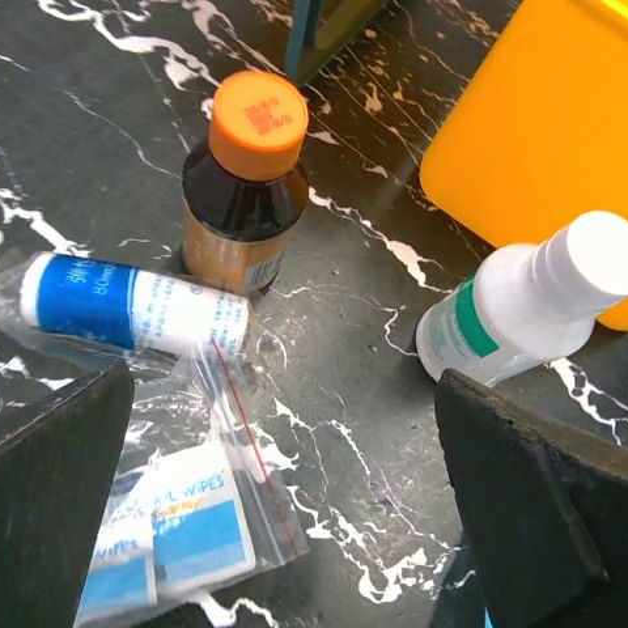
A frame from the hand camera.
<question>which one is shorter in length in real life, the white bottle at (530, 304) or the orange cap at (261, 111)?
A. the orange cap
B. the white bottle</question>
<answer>A</answer>
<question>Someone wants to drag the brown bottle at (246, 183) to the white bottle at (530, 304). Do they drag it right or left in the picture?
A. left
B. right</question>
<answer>B</answer>
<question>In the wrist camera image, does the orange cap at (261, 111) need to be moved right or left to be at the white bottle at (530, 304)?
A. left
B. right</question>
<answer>B</answer>
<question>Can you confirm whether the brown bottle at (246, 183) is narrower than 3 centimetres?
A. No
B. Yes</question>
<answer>A</answer>
